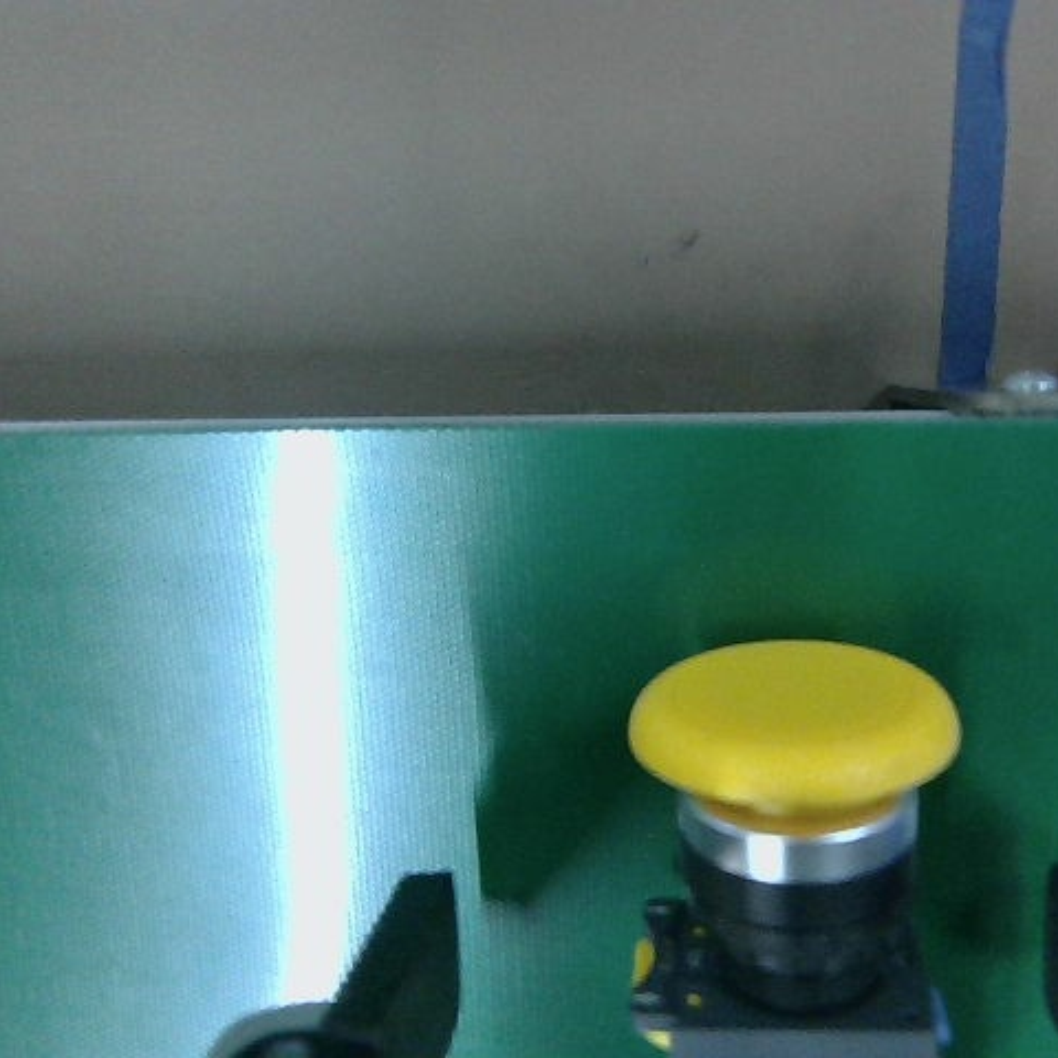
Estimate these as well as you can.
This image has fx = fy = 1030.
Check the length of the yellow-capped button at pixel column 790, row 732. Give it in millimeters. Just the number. 40
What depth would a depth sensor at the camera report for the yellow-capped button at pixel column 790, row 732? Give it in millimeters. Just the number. 120
